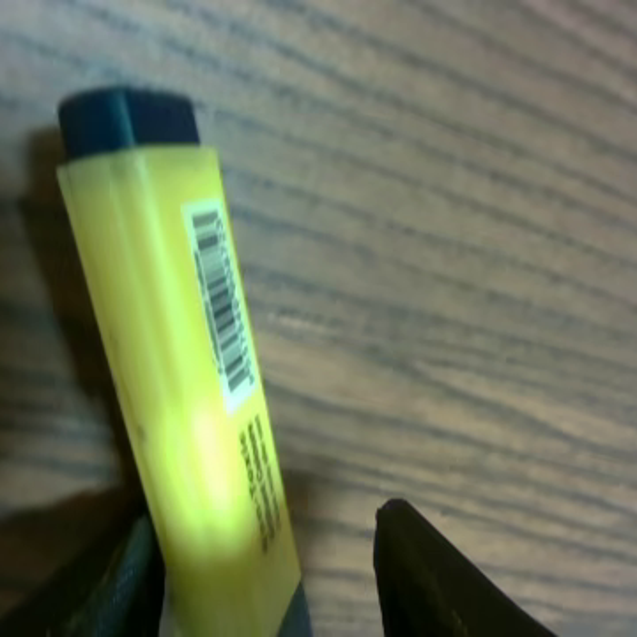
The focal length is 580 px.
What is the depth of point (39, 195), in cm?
8.5
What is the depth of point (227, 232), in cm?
8.3
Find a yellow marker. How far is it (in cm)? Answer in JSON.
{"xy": [140, 176], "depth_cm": 6.7}
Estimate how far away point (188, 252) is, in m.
0.073
